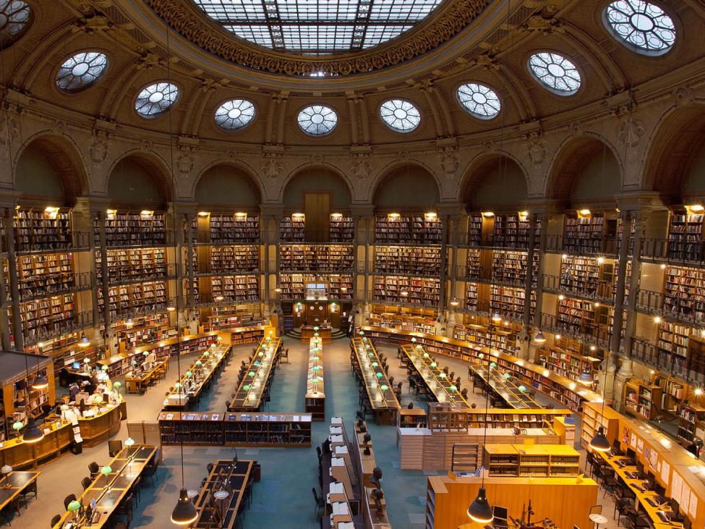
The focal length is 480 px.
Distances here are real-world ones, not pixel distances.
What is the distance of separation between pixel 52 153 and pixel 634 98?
1960 cm

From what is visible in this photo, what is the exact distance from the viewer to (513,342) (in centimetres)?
2103

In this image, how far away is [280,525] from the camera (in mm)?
9622

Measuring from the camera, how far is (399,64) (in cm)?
1882

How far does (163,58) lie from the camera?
16327mm

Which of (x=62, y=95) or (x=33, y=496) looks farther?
(x=62, y=95)

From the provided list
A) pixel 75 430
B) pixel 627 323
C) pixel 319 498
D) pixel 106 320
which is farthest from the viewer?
pixel 106 320

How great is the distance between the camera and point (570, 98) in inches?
668

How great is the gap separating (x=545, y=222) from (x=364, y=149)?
894 cm

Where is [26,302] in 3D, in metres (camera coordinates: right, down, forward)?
(-11.04, 1.27, 15.39)

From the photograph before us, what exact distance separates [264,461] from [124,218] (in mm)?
13348

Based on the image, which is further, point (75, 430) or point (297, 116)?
point (297, 116)

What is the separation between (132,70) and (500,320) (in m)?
17.7

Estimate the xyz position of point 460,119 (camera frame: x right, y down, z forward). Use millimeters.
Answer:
(4591, -6248, 21210)

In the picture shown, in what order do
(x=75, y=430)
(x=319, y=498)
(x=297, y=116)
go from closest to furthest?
(x=319, y=498), (x=75, y=430), (x=297, y=116)

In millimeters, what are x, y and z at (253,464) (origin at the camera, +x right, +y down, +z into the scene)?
(-2298, 4596, 10908)

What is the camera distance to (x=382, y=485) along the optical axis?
37.3ft

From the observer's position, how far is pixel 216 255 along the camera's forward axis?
23755 mm

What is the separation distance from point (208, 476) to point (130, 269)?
1255 cm

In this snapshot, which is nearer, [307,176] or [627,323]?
[627,323]

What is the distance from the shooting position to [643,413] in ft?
49.5

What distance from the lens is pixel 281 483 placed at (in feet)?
36.6

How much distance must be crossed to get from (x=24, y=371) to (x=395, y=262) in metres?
16.7
